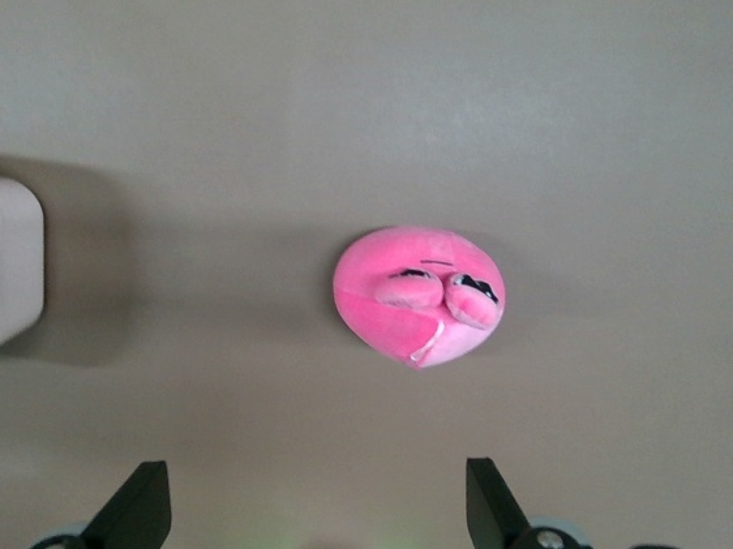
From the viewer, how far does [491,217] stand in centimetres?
62.0

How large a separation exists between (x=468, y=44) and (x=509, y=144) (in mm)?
121

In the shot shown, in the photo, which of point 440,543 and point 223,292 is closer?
point 223,292

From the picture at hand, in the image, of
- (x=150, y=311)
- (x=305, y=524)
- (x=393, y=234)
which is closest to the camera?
(x=393, y=234)

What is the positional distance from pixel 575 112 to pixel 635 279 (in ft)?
0.718

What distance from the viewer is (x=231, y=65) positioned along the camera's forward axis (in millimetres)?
586

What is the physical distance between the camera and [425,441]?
0.687 metres

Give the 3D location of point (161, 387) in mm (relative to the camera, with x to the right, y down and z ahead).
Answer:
(-281, 155, 675)

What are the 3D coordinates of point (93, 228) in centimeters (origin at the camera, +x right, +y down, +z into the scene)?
(-34.7, -5.8, 62.9)

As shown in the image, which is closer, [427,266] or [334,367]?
[427,266]

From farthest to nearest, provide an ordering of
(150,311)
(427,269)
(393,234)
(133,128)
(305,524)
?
(305,524)
(150,311)
(133,128)
(393,234)
(427,269)

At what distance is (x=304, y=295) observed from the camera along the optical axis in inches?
25.38

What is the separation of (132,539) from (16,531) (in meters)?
0.832

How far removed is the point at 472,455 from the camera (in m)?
0.690

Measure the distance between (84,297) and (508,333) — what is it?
0.555 m

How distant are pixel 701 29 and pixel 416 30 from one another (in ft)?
1.030

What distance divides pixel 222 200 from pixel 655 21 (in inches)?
21.07

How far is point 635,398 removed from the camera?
26.30 inches

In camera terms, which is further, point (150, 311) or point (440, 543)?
point (440, 543)

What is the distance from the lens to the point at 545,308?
0.644 m

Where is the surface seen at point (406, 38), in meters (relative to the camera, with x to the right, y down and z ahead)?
(0.045, -0.268, 0.578)

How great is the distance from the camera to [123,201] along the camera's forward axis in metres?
0.621

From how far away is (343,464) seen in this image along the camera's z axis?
2.284ft
